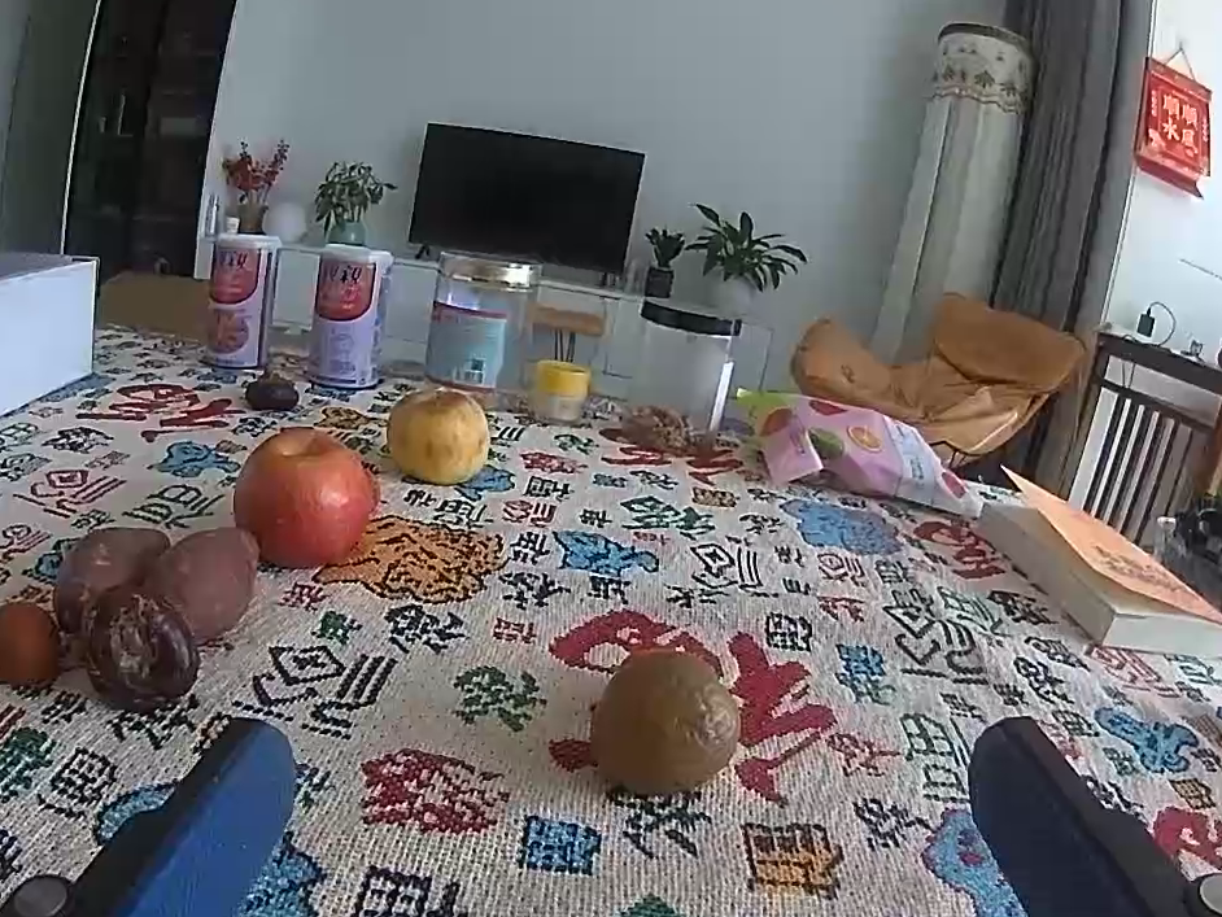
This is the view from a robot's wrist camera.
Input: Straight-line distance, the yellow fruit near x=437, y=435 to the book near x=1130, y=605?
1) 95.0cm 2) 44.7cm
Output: 2
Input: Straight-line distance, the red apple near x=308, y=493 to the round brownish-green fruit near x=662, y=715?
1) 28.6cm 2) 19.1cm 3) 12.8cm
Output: 2
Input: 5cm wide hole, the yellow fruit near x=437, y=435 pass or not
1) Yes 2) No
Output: 2
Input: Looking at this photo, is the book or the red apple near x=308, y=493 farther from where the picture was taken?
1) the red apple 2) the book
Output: 2
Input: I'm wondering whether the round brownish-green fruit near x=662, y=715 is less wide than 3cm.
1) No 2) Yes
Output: 1
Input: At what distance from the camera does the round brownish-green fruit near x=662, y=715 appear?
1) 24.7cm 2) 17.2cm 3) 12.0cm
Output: 1
